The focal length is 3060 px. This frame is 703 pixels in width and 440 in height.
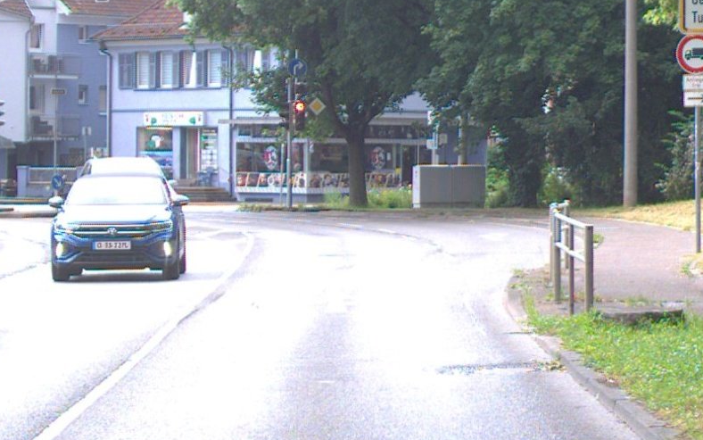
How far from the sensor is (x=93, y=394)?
2097cm

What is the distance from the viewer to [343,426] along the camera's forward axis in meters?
18.2

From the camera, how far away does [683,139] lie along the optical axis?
78.3 metres

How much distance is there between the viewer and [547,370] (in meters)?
23.5

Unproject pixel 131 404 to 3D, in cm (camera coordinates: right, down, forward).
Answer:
(-144, 120, 2004)

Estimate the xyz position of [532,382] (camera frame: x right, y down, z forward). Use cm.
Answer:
(130, 116, 2190)

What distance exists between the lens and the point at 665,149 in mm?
77886

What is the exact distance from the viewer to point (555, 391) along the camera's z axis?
2085 cm

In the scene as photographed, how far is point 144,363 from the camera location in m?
24.3

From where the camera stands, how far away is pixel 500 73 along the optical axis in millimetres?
79624

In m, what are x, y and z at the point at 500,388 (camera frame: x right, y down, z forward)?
(1.04, 1.17, 21.42)

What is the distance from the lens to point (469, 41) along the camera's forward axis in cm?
7731
